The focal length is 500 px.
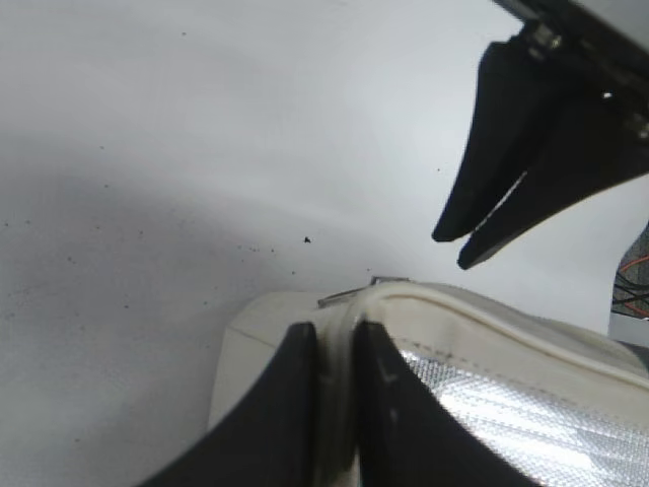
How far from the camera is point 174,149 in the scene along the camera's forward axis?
10.24 inches

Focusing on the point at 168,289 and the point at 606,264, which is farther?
the point at 606,264

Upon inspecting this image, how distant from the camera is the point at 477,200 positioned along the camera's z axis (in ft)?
0.591

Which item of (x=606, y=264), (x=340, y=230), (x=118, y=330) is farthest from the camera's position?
(x=606, y=264)

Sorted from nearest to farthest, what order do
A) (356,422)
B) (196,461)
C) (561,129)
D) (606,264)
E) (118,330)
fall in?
(196,461) < (356,422) < (561,129) < (118,330) < (606,264)

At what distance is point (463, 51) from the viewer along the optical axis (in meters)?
0.313

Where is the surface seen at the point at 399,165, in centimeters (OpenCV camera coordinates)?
(4.3, -3.5, 29.0)

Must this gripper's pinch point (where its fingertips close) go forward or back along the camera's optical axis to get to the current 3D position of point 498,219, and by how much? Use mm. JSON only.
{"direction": "forward", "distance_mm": 55}

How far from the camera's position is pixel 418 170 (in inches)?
11.50

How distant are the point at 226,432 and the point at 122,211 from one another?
0.650 ft

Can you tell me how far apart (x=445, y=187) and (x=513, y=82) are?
13.1 centimetres

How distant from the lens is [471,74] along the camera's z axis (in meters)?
0.311

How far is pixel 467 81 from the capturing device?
31.0cm

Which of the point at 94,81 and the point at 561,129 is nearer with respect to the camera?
the point at 561,129

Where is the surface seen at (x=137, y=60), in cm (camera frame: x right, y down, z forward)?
(-9.8, -8.7, 26.3)

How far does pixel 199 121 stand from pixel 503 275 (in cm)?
19.5

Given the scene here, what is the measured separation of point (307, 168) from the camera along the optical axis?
0.905 feet

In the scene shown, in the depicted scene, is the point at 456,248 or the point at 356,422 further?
the point at 456,248

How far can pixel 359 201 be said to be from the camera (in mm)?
280

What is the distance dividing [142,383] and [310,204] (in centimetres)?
12.2

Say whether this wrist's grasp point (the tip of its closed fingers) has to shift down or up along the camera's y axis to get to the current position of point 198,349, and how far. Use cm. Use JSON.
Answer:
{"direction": "down", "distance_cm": 2.5}

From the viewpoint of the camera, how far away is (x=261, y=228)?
0.264 m

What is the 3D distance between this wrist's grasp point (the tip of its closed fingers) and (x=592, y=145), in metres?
0.104

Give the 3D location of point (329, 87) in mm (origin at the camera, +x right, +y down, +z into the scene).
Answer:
(3, -80, 287)

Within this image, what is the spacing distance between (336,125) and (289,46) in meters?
0.052

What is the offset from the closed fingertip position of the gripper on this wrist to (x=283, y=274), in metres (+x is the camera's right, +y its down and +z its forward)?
(-0.024, -0.010, 0.143)

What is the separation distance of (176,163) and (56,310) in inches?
3.55
